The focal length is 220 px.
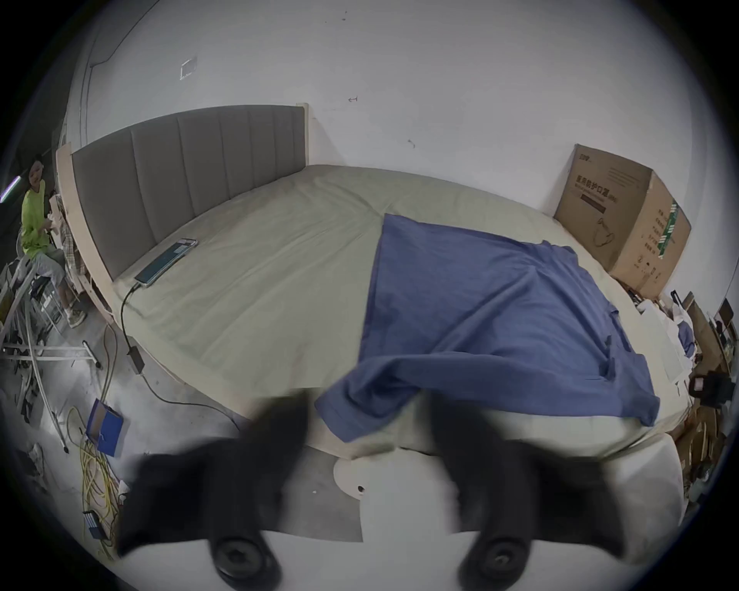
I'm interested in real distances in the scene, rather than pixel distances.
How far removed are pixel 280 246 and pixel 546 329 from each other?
1.650ft

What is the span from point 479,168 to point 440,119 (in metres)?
0.33

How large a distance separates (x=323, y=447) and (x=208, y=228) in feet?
1.90

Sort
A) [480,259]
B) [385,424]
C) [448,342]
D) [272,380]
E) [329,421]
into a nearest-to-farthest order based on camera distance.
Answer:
[329,421] → [385,424] → [272,380] → [448,342] → [480,259]

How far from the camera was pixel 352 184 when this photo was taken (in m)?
0.75

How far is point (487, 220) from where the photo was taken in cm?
61.4

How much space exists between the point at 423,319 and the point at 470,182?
3.600 ft

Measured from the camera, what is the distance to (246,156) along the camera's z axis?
64.0cm

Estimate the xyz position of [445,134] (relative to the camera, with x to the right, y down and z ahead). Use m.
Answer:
(0.391, -0.836, 0.884)

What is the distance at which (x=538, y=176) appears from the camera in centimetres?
86.3

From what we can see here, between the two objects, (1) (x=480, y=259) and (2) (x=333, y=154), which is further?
(2) (x=333, y=154)

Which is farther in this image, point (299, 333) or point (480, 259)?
point (480, 259)

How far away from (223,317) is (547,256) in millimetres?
714

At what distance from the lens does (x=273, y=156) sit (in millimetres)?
796

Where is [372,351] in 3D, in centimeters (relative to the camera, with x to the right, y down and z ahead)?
(0.3, 6.2, 23.9)

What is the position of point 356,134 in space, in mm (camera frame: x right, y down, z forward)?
(-75, -889, 984)

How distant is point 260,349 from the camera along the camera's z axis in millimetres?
227

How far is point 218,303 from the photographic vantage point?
0.27 meters

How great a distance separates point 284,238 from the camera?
1.373ft

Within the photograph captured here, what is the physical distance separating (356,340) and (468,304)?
182mm

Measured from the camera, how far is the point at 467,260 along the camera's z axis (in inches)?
15.99

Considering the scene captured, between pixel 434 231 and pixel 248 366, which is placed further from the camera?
pixel 434 231

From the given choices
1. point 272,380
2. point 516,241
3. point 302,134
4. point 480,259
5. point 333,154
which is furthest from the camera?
point 333,154
